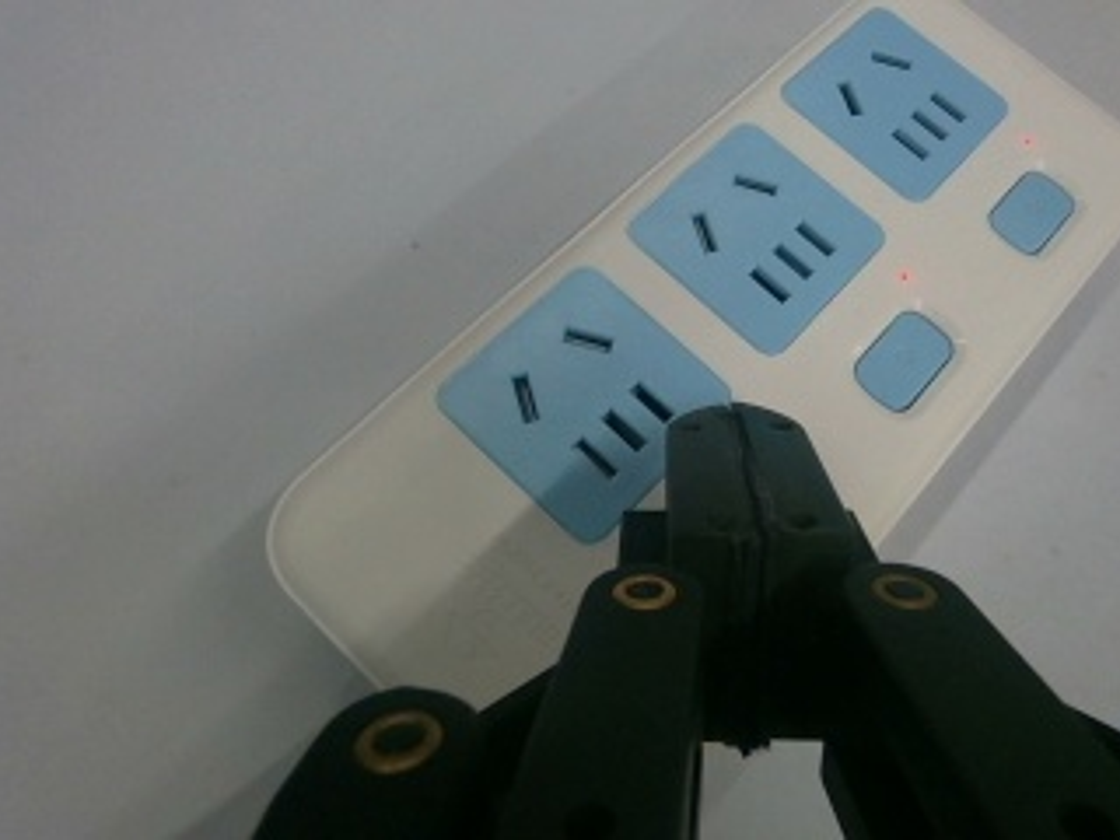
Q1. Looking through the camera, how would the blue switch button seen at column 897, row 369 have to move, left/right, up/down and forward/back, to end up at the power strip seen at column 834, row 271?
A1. Left by 1.0 cm; up by 1.7 cm; forward by 0.4 cm

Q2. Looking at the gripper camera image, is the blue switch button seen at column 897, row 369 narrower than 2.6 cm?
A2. Yes

